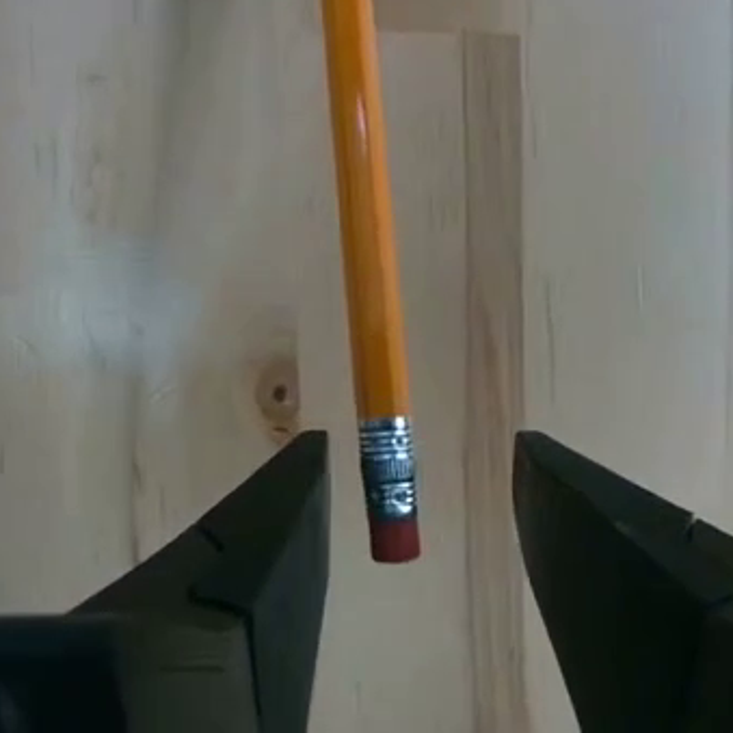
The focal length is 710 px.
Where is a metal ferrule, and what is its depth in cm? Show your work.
Location: (385, 433)
Edge pixels: (384, 418), (391, 519)
Size in pixels = √((391 − 384)² + (519 − 418)²) = 101 px
Physical size ≈ 1.3 cm
Distance = focal length × physical size ÷ size in pixels = 710 × 1.3 ÷ 101 = 9.1 cm
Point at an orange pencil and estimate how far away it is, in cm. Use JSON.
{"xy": [347, 5], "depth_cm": 9.2}
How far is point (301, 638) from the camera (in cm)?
7.9
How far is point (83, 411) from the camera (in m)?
0.128
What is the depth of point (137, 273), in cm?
12.8
